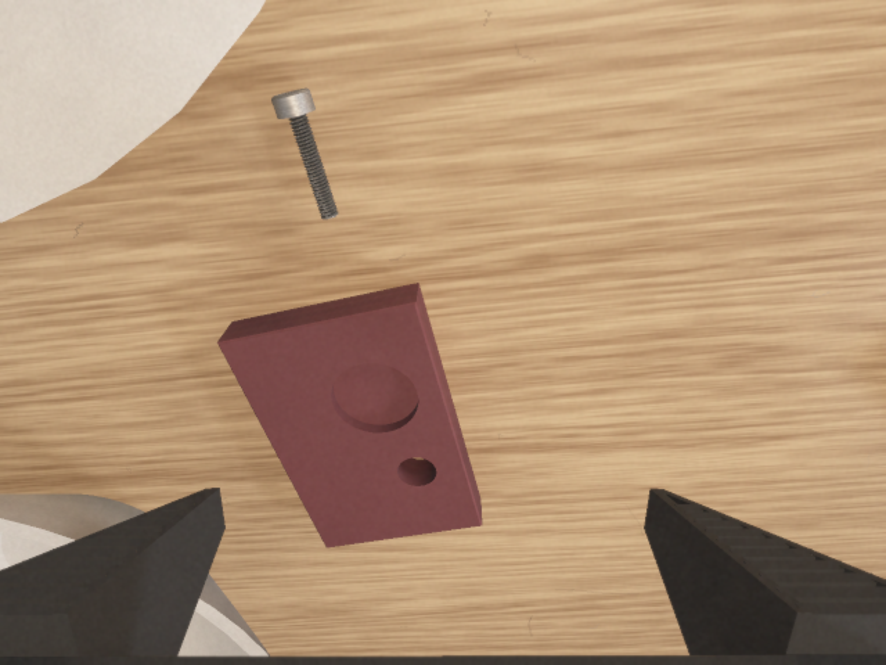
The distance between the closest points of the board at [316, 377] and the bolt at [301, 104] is 0.8 inches.
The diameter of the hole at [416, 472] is 0.4 inches.
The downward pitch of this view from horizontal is 59 degrees.
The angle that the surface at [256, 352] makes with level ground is 0 degrees.
